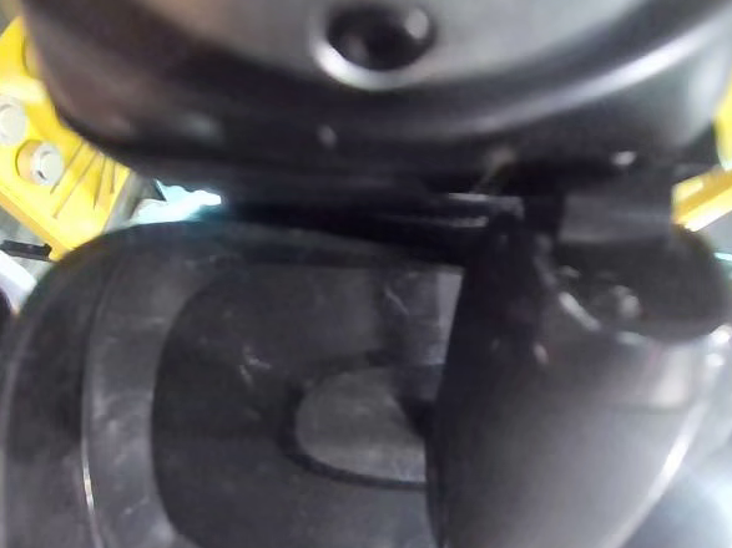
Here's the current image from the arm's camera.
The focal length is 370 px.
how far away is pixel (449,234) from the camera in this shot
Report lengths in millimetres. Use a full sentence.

Pixel (449,234) lies at roughly 78 millimetres from the camera.

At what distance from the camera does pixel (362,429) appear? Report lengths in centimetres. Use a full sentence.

The distance between the lens and pixel (362,429) is 9.0 centimetres.

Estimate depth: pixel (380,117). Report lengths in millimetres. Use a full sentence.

The distance between the lens and pixel (380,117) is 52 millimetres.

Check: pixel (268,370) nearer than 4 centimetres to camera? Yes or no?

no

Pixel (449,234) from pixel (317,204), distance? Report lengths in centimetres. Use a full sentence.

The direct distance between pixel (449,234) and pixel (317,204) works out to 2.8 centimetres.

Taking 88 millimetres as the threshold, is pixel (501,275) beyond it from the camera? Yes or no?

no

